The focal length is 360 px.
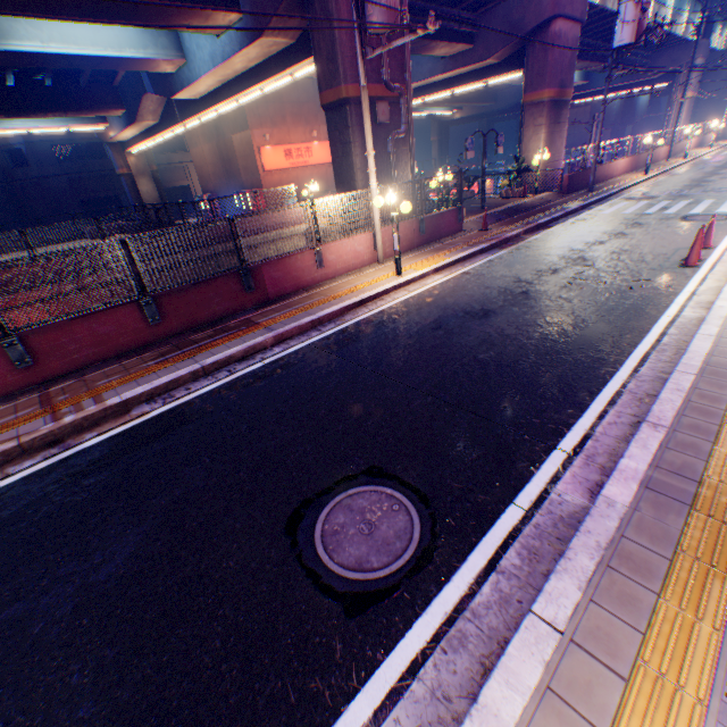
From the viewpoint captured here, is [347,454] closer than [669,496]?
No

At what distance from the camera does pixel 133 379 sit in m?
6.67

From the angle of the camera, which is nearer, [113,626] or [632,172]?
[113,626]

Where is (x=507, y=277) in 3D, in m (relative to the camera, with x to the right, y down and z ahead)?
(3.88, -2.32, 9.81)

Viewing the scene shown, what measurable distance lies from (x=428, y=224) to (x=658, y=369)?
966 centimetres

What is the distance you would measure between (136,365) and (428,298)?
6.68 meters

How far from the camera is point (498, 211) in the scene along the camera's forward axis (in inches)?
667

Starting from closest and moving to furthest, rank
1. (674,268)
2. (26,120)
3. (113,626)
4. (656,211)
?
(113,626)
(674,268)
(656,211)
(26,120)

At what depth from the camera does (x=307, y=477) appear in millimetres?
4301

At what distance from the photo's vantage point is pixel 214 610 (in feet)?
10.1

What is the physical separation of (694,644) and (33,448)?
772 centimetres

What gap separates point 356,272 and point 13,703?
10.4 m

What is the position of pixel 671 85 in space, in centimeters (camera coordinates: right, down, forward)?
(3216, -2896, 3791)

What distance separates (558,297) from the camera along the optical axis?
819cm

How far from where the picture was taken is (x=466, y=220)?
15.8 metres

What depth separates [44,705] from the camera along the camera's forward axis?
8.68 feet

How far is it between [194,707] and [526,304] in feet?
26.7

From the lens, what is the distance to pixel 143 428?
18.5 ft

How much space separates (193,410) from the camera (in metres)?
5.91

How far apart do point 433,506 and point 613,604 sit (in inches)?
62.6

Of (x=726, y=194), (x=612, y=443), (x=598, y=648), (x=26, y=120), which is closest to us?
(x=598, y=648)

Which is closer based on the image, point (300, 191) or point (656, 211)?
point (656, 211)

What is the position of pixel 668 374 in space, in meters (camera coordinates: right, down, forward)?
(4.33, 0.15, 5.16)
